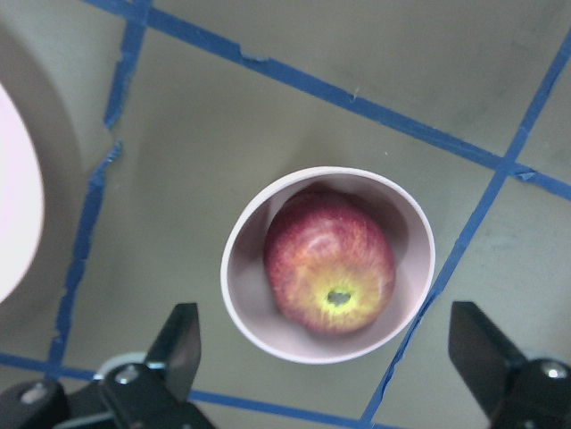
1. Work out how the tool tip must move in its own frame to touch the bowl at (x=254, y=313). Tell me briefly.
Shift 1.4in left, 1.5in down and 3.1in forward.
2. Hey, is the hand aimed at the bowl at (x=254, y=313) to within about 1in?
No
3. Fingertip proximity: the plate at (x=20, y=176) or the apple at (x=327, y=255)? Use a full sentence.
From the fingertips, the nearer of the plate at (x=20, y=176) and the apple at (x=327, y=255) is the apple.
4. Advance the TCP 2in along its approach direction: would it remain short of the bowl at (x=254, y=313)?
Yes
